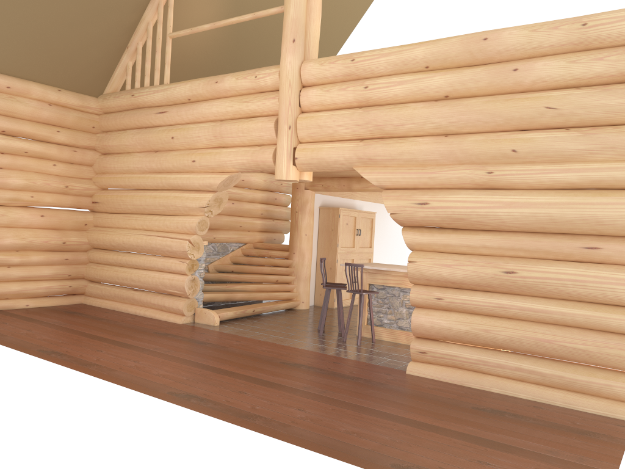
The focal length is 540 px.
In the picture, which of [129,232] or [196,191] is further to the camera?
[129,232]

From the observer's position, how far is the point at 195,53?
1233 cm

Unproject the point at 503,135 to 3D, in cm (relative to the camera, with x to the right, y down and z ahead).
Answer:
(236, -122, 668)

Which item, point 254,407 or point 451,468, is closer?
point 451,468

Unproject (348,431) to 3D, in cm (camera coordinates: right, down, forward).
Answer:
(33, 181, 497)

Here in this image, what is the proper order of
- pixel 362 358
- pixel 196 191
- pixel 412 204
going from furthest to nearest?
pixel 196 191, pixel 362 358, pixel 412 204

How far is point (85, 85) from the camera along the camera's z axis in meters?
11.2

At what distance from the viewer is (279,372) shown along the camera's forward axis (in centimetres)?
686

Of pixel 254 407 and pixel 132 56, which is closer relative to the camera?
pixel 254 407

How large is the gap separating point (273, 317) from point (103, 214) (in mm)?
4237

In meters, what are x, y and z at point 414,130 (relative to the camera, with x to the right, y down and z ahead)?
(1.39, -1.42, 7.38)

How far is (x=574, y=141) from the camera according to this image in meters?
6.16

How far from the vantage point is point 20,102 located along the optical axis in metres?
10.2

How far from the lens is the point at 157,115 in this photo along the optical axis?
10449 millimetres

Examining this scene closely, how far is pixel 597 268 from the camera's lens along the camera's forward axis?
6.04m

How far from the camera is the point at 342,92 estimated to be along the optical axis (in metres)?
8.05

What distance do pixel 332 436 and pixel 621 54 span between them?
512 cm

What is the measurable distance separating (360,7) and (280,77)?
7.27 metres

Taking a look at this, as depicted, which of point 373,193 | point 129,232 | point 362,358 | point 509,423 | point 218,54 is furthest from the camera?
point 373,193

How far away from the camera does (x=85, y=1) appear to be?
32.8 feet

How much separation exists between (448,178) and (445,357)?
2.31 metres

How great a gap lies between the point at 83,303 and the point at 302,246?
16.1 ft

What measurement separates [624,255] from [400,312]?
3.98 m
